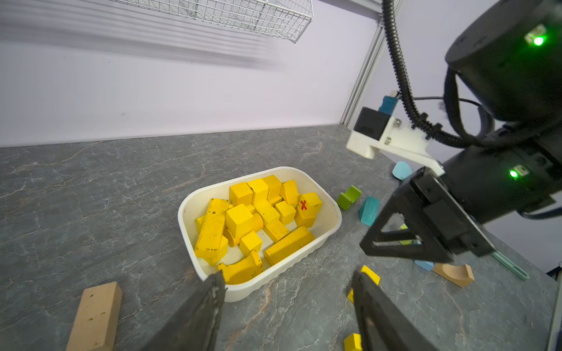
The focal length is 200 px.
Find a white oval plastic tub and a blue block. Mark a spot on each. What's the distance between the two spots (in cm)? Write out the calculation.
White oval plastic tub: at (194, 205), depth ≈ 30.6 cm
Blue block: at (369, 208), depth ≈ 43.7 cm
Gap in the image plane ≈ 33.0 cm
Depth gap = 43.7 − 30.6 = 13.1 cm
Distance = √(gap in the image plane² + depth gap²) = √(33.0² + 13.1²) = 35.5 cm
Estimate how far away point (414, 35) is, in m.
0.661
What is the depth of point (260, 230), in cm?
35.4
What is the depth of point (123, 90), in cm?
44.4
